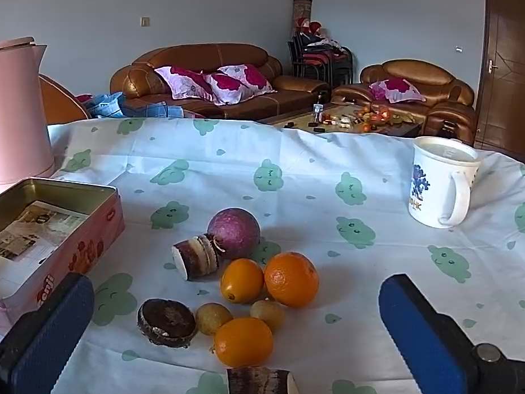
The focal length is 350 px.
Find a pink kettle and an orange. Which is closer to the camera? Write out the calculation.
Pink kettle: pixel (9, 145), depth: about 44.7 cm
Orange: pixel (292, 277), depth: about 26.3 cm
Compare the depths: 26.3 < 44.7
Closer to the camera: orange
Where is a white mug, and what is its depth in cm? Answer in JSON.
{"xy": [446, 165], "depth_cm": 35.3}
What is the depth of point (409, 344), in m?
0.082
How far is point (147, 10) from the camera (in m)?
2.833
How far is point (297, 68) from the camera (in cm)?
415.9
